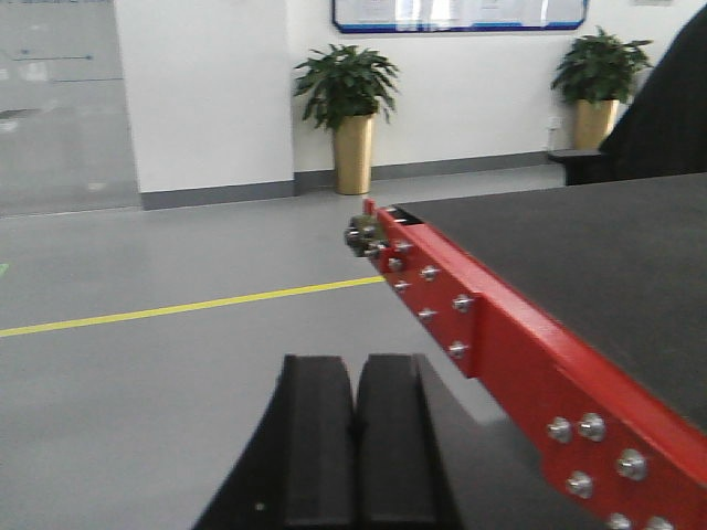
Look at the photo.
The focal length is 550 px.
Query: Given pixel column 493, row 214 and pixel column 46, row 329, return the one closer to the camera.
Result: pixel column 493, row 214
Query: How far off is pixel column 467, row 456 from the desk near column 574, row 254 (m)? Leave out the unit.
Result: 0.63
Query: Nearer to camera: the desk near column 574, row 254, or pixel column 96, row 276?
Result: desk near column 574, row 254
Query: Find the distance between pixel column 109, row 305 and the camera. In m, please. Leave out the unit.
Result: 2.18
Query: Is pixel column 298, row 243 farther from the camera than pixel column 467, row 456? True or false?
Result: true
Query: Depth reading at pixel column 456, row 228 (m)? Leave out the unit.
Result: 0.75
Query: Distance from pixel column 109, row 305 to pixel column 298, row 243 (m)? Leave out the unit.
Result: 0.95
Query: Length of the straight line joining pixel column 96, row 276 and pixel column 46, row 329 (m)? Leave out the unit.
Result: 0.47
